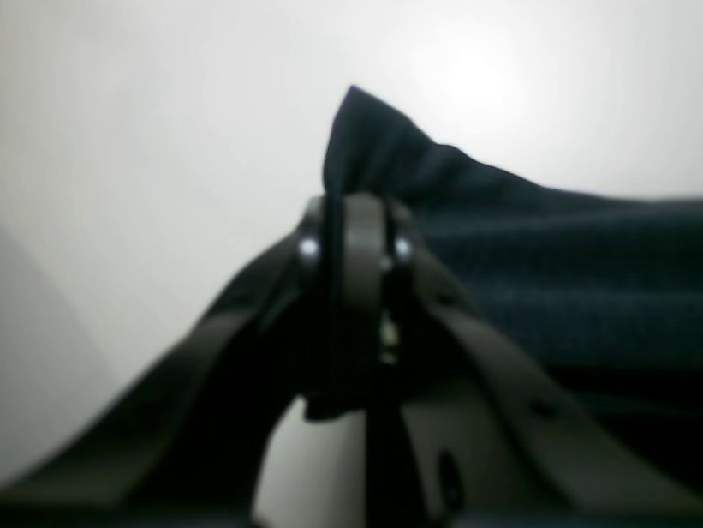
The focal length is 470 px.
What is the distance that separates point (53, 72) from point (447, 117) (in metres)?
0.235

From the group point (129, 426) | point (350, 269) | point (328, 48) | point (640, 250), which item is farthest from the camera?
point (328, 48)

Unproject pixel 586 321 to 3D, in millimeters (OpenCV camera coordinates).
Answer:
(84, 21, 167)

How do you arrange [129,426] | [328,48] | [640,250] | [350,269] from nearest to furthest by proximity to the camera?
[129,426]
[350,269]
[640,250]
[328,48]

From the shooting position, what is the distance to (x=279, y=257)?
0.099m

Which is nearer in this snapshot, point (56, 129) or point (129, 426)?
point (129, 426)

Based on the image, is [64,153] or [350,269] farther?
[64,153]

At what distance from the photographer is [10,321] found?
9.98 inches

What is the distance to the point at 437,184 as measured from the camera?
188mm

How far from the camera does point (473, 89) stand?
205 millimetres

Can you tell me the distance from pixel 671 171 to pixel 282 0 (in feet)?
0.644

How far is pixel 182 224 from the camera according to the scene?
0.233 metres

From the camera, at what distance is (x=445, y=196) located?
187 mm

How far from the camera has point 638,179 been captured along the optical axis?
0.184 m

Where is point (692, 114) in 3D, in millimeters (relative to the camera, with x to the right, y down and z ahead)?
(134, -59, 183)

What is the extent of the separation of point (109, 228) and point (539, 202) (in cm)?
21.2

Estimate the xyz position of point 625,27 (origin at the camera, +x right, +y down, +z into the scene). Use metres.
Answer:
(0.114, -0.098, 0.193)

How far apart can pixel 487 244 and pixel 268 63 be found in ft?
0.474

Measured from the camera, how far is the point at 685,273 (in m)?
0.163

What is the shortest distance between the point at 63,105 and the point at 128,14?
6.4cm

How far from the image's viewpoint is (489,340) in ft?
0.254

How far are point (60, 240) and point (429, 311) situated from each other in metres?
0.243

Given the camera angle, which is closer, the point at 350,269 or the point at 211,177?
the point at 350,269
